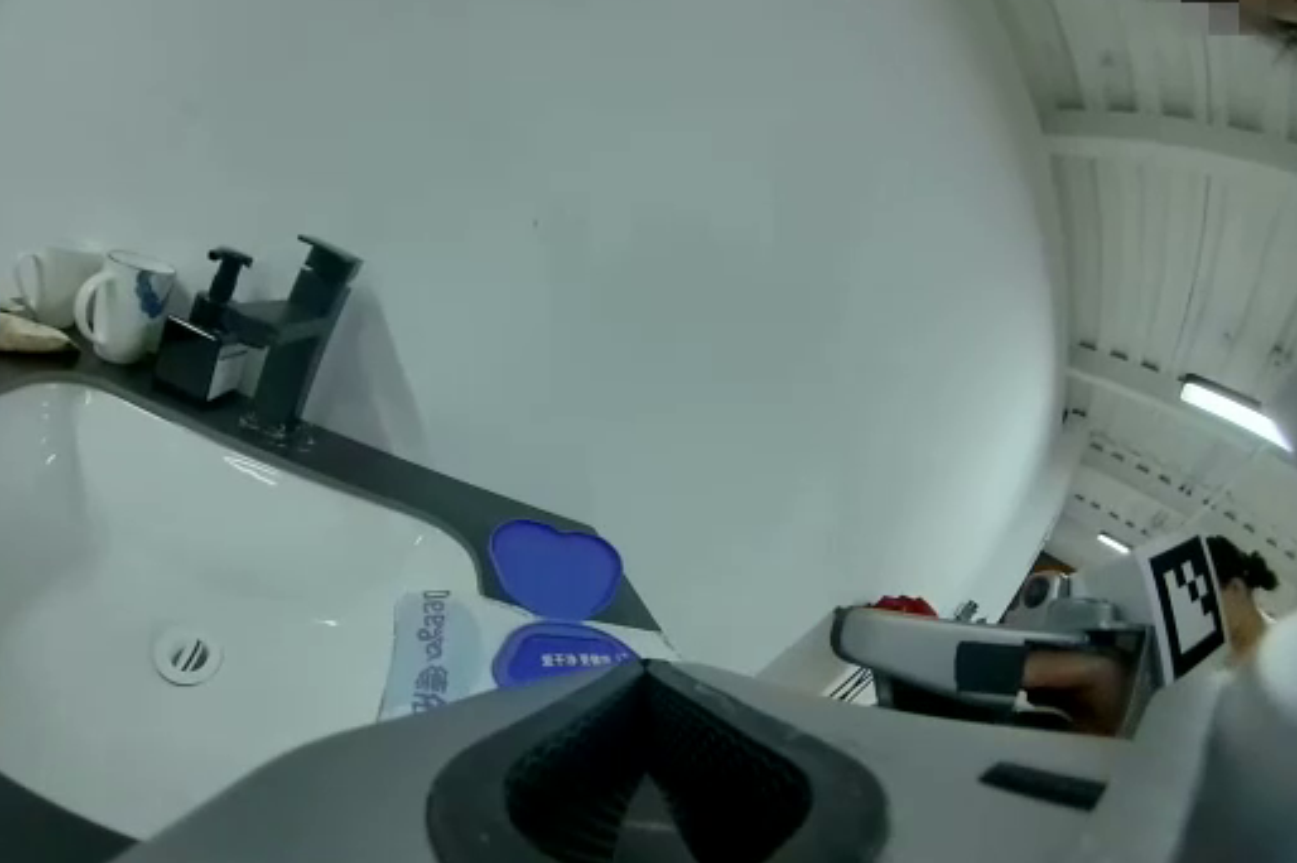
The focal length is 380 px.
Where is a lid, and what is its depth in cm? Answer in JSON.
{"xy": [561, 576], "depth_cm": 28.4}
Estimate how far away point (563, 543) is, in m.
0.30
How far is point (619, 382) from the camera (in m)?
0.47
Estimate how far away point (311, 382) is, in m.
0.30
